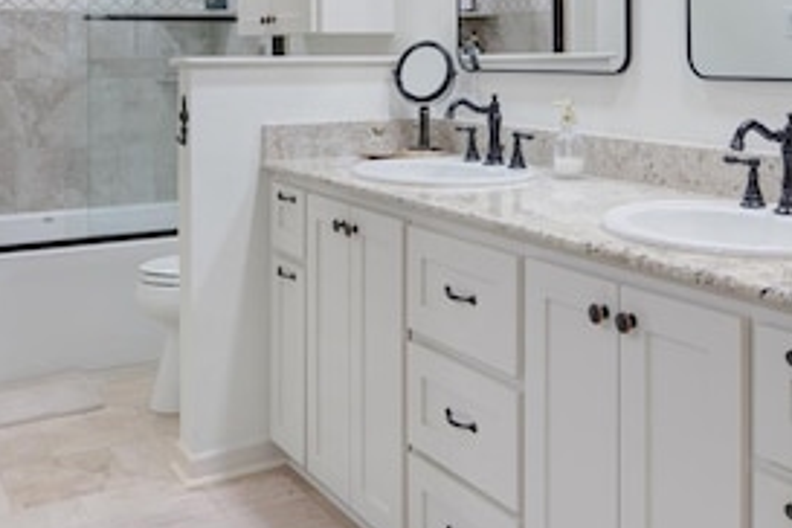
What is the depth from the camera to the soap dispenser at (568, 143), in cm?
259.8
